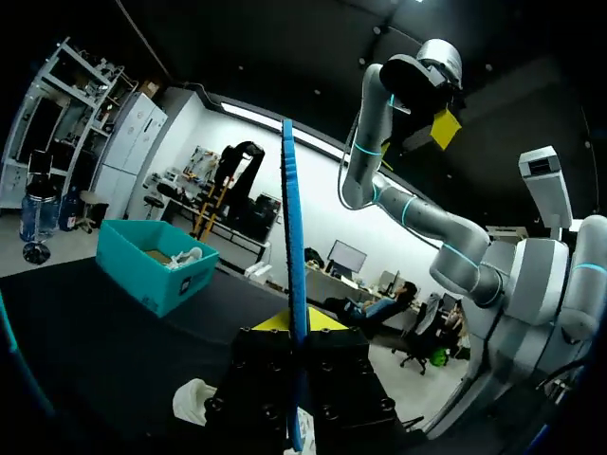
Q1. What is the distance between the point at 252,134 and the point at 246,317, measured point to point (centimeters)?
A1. 339.6 cm

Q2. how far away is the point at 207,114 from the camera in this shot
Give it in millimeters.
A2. 3164 mm

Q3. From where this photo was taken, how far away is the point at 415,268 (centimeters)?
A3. 345.0 cm

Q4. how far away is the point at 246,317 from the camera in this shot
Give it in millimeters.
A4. 628 mm

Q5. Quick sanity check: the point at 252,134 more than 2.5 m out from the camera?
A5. yep

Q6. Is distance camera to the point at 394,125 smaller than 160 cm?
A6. nope

